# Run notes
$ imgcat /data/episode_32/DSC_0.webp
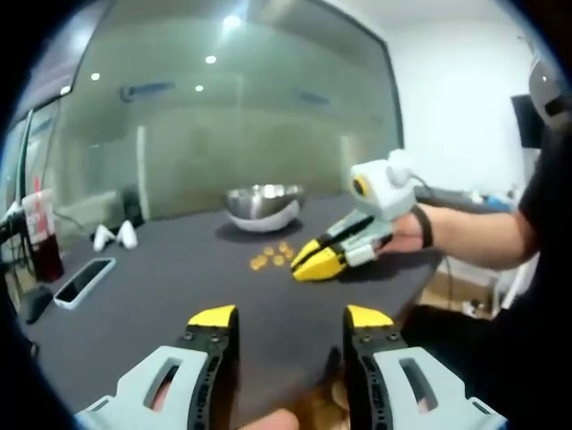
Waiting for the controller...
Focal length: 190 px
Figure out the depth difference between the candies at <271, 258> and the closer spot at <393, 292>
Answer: 4.1in
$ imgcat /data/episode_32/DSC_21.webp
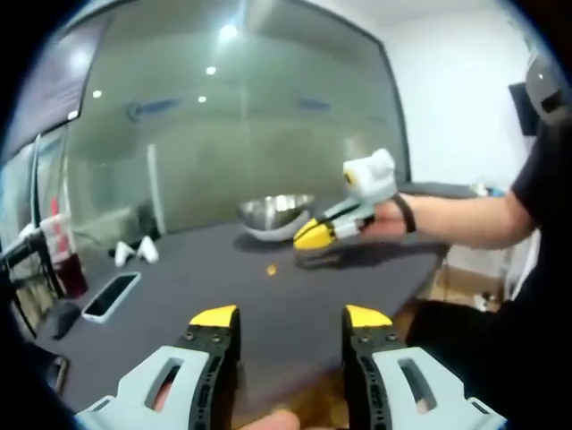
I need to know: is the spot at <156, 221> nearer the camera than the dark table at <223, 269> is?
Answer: Nope
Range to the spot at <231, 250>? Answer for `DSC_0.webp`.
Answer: 12.8in
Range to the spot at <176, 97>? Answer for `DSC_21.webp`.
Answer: 22.0in
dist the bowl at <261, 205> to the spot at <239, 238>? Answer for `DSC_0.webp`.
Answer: 3.7in
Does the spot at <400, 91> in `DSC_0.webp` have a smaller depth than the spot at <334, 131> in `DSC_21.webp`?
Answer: Nope
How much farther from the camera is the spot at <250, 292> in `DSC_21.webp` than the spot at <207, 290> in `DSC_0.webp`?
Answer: 1.8in
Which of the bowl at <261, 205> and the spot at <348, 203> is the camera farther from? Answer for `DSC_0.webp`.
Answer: The spot at <348, 203>
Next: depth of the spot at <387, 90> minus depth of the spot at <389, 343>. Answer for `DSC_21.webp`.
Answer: 43.6in
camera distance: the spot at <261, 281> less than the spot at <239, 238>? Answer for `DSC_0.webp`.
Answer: Yep
